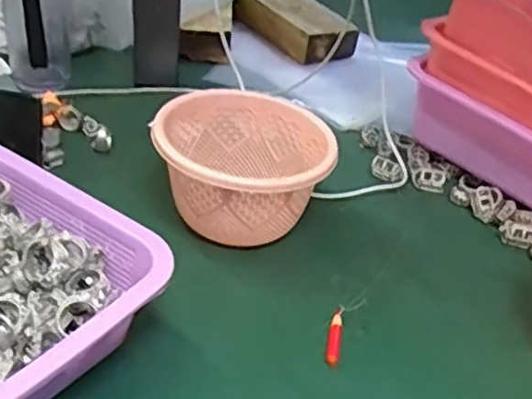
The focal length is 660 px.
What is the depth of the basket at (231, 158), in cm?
57.1
